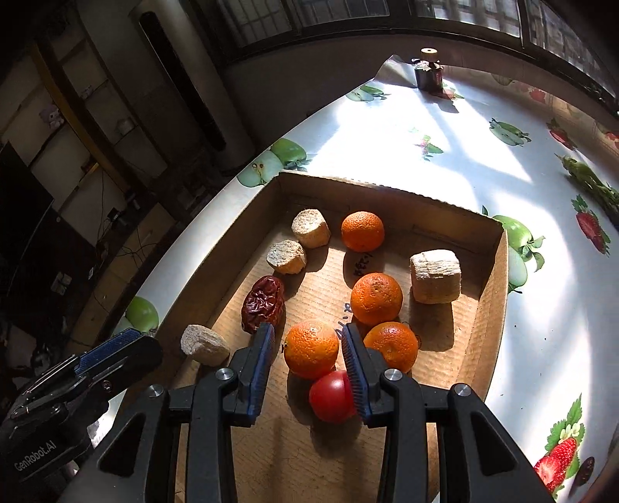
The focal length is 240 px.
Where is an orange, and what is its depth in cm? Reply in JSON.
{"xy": [362, 228], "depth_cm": 16.2}
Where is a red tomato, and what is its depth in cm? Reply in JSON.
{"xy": [332, 402], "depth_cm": 11.0}
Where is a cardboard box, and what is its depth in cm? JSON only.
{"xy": [293, 456], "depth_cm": 11.6}
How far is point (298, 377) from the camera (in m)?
0.145
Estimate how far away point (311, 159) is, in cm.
27.2
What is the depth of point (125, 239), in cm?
122.0
